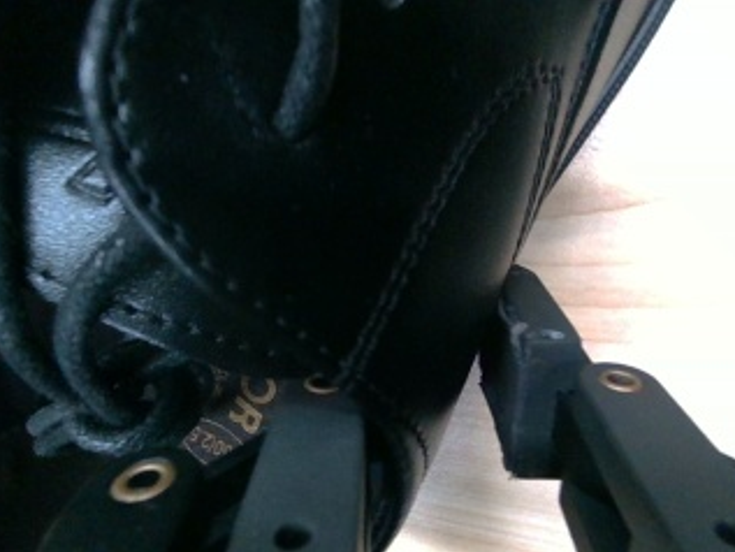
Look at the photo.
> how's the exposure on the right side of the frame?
very bright, partly washed out
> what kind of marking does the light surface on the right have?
It has a faint wood-grain pattern.
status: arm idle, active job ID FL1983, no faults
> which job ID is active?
FL1983
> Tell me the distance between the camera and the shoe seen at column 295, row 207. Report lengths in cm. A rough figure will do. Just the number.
7
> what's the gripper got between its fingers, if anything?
the side of a black leather shoe
